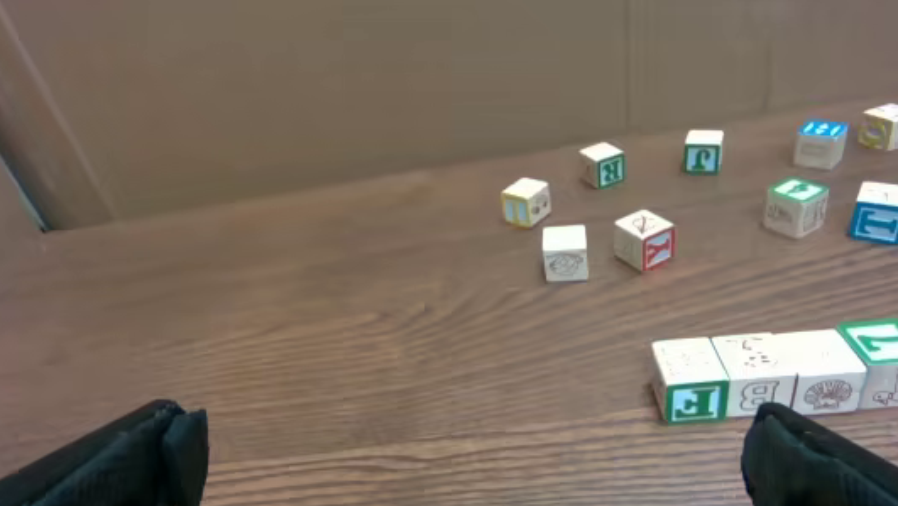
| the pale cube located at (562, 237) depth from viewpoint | 39.3cm |
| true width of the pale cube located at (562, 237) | 2.9cm |
